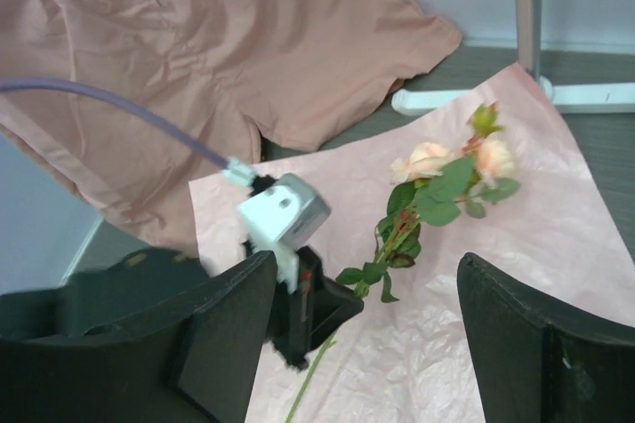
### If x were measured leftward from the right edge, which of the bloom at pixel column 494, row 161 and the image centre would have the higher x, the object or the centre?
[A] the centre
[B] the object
A

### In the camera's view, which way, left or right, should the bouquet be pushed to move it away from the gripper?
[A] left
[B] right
B

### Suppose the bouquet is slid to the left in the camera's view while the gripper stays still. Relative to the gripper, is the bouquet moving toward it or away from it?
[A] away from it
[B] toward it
B

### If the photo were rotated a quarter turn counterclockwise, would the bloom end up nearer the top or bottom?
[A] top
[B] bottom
A

